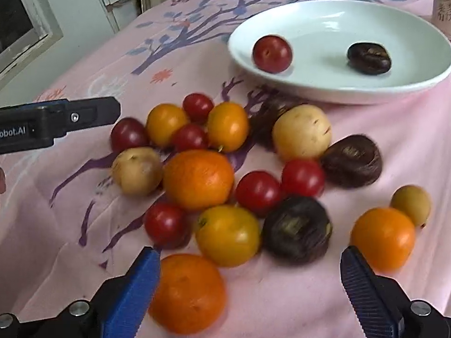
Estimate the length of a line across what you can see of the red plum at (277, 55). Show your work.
Actual span ~ 4.0 cm
Opposite edges: (252, 50), (292, 58)
Span in pixels = sqrt((292 - 252)**2 + (58 - 50)**2) = 41 px
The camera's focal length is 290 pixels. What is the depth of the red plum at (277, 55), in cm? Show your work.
Distance = focal length * actual span / span in pixels = 290 * 4.0 / 41 = 28.3 cm
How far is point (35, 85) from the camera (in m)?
0.99
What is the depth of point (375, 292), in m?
0.08
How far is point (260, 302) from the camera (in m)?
0.15
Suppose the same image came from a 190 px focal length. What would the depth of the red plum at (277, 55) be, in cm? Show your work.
Distance = focal length * actual span / span in pixels = 190 * 4.0 / 41 = 18.5 cm
